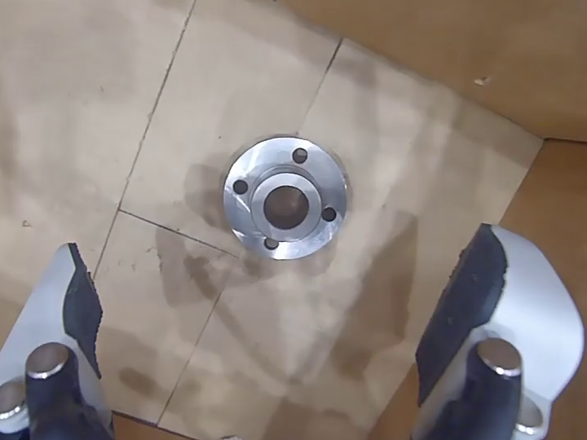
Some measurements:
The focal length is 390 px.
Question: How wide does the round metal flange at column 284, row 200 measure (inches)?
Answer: approx. 2.1in

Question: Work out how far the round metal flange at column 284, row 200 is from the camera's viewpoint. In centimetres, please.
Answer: approx. 16.8cm

